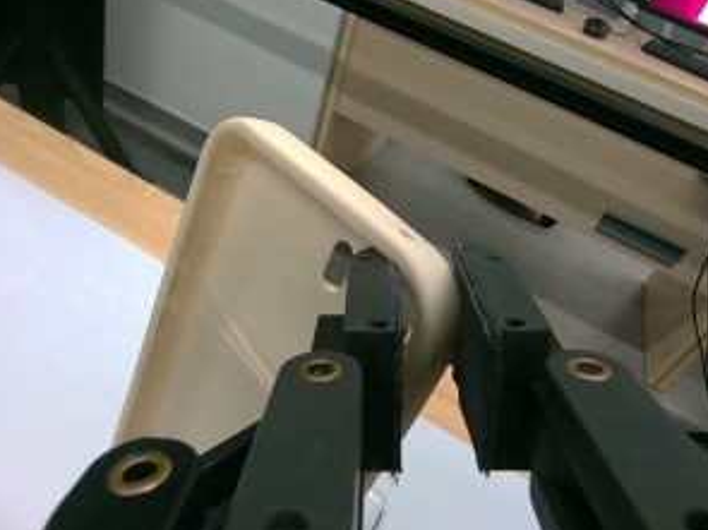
* **depth reading for the spot at pixel column 687, row 202:** 1.17 m
* **camera proximity the spot at pixel column 159, row 267 vs the spot at pixel column 130, row 116:** the spot at pixel column 159, row 267
* **estimated 3D distance, the spot at pixel column 159, row 267 to the spot at pixel column 90, row 80:** 1.30 m
* **viewer distance to the spot at pixel column 387, row 61:** 1.35 m
* **measured depth of the spot at pixel column 519, row 51:** 1.16 m
* **the spot at pixel column 90, row 80 depth estimate:** 1.48 m
* **the spot at pixel column 618, row 327 observed depth:** 1.62 m
* **distance from the spot at pixel column 519, row 51 to the spot at pixel column 687, row 202:** 0.53 m
